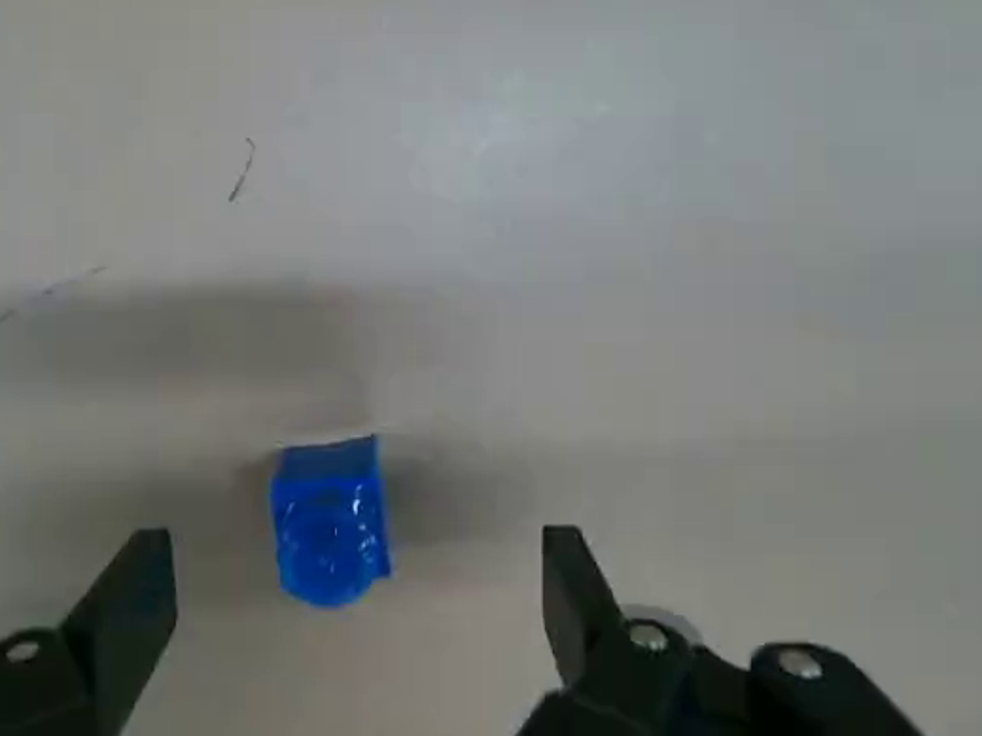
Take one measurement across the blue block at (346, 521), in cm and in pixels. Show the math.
Actual size ≈ 3.0 cm
Edges: (274, 529), (386, 517)
Apparent size = √((386 - 274)² + (529 - 517)²) = 113 px
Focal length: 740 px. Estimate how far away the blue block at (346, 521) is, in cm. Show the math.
Distance from the camera = focal length · actual size / apparent size = 740 · 3.0 / 113 = 19.6 cm
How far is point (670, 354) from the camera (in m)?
0.238
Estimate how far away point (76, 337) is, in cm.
22.9
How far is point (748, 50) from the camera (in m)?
0.232
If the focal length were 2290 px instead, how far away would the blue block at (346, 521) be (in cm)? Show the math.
Distance from the camera = focal length · actual size / apparent size = 2290 · 3.0 / 113 = 60.8 cm
